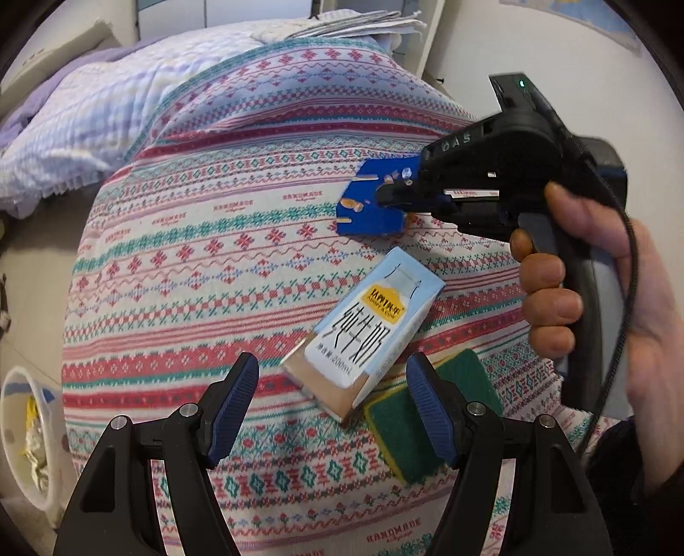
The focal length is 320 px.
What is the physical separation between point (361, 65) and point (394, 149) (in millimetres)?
129

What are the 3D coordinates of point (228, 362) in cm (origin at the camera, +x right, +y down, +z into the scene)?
(-7.5, 5.2, 17.1)

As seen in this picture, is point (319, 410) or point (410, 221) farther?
point (410, 221)

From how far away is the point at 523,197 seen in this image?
0.358ft

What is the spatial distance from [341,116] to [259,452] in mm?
393

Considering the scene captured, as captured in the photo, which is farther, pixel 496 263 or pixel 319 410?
pixel 496 263

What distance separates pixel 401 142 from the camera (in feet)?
1.102

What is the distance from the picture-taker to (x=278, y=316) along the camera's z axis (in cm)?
19.3

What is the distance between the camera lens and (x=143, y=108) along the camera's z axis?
0.271 metres

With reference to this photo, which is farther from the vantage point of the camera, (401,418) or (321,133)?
(321,133)

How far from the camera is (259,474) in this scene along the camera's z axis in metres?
0.138

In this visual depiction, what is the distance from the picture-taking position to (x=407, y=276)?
0.179 metres

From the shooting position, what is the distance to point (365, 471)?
0.145 meters

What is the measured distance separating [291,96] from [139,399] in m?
0.345

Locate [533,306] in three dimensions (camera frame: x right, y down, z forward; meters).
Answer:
(0.101, 0.009, 0.106)

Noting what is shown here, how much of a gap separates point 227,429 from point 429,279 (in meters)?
0.159

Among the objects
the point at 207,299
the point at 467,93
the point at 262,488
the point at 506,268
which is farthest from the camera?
the point at 467,93

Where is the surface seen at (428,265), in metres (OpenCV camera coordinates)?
(0.086, -0.021, 0.231)

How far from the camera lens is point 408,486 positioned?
0.140m

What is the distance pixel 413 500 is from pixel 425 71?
2.364 m

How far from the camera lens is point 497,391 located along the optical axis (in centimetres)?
17.8

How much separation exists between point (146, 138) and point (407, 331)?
1.489 feet

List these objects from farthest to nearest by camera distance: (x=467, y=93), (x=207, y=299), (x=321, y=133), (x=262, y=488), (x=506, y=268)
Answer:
(x=467, y=93) → (x=321, y=133) → (x=506, y=268) → (x=207, y=299) → (x=262, y=488)
